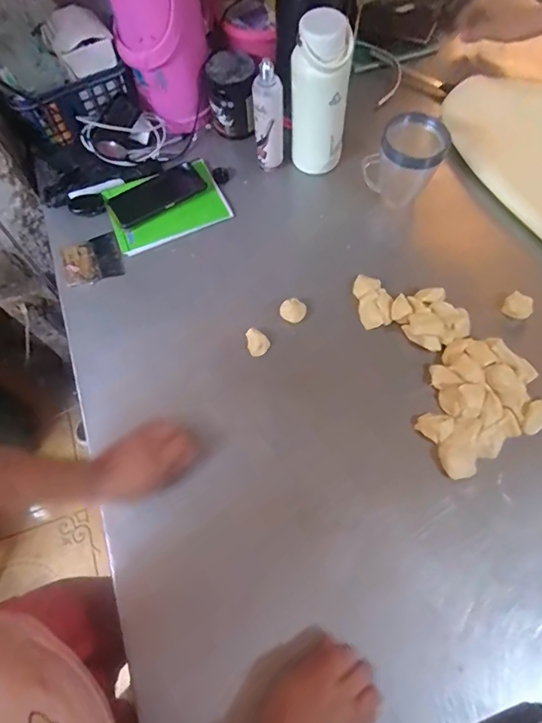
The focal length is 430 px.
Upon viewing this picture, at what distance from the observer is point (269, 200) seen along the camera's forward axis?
836 millimetres

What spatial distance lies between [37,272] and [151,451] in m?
0.678

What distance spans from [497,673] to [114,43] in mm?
1105

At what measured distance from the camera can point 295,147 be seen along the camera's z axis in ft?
2.509

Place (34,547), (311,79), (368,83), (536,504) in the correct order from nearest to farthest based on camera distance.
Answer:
(536,504) → (311,79) → (368,83) → (34,547)

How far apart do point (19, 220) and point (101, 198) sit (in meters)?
0.238

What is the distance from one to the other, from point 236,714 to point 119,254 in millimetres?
687

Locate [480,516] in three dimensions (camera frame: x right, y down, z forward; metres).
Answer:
(0.278, 0.205, 0.565)

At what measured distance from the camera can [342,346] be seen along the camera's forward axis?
2.285 ft

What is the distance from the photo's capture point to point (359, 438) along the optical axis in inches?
25.88

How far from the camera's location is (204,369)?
1.025 metres

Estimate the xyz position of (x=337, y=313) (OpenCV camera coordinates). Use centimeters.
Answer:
(11.1, -8.1, 70.9)

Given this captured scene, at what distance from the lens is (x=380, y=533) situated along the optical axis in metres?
0.599

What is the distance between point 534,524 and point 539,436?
0.123m

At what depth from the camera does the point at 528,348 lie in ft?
2.170

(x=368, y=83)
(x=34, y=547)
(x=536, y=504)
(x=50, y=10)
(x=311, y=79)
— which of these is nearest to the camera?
(x=536, y=504)

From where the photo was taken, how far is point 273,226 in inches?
34.18

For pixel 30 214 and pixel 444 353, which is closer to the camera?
pixel 444 353

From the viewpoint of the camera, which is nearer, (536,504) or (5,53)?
(536,504)

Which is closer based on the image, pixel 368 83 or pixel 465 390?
pixel 465 390

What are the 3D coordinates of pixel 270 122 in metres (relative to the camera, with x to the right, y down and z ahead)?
(-0.001, -0.404, 0.722)

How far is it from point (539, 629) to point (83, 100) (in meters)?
1.079

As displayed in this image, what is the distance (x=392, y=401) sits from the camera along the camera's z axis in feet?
2.137
